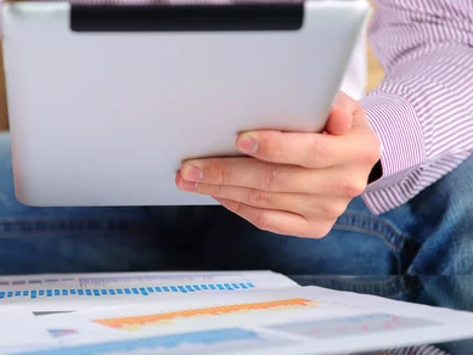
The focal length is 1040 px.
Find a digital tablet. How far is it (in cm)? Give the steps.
Position in the image: (162, 91)
Edges: (12, 124), (359, 40)
Size in pixels = √((359 - 12)² + (124 - 40)²) = 357 px
Physical size ≈ 20.5 cm
Distance = focal length × physical size / size in pixels = 1040 × 20.5 / 357 = 59.7 cm
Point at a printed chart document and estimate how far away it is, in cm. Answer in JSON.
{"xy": [79, 293], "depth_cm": 68.3}
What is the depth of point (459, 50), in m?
0.88
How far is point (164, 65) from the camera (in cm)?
58.2
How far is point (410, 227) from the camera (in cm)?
88.3
